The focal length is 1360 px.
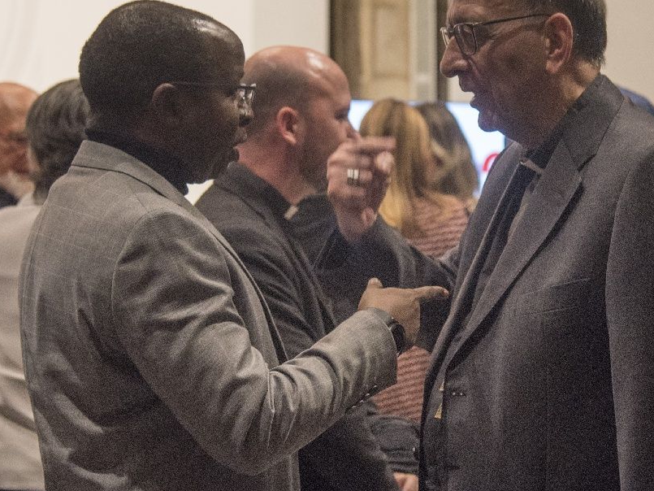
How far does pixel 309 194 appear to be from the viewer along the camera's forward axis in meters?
2.68

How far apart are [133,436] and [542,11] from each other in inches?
32.8

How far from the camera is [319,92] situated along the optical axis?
97.2 inches

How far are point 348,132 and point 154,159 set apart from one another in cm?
64

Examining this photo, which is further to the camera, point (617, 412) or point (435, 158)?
point (435, 158)

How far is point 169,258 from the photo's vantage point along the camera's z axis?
1770 mm

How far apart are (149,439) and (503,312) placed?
51cm

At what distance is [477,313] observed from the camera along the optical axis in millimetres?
1942

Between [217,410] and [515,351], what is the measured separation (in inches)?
16.4

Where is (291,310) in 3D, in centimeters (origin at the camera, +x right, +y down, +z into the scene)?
(-6, 11, 227)

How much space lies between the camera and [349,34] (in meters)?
6.21

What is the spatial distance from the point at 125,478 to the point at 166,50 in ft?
1.90

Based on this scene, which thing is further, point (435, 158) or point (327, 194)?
point (435, 158)

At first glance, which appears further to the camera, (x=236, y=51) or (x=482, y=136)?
(x=482, y=136)

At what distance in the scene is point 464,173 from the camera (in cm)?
421

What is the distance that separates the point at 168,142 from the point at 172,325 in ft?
1.03

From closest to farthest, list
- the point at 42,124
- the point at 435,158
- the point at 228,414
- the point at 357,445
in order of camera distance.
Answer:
the point at 228,414 < the point at 357,445 < the point at 42,124 < the point at 435,158

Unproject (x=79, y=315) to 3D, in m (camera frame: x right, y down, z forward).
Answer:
(-0.32, 0.09, 1.80)

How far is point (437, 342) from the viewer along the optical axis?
205cm

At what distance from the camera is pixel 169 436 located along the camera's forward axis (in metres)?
1.83

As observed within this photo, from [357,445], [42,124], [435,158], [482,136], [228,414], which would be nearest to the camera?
[228,414]

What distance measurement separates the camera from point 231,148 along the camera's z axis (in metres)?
2.01

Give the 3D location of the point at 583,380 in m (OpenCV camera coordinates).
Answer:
(0.35, 0.19, 1.84)
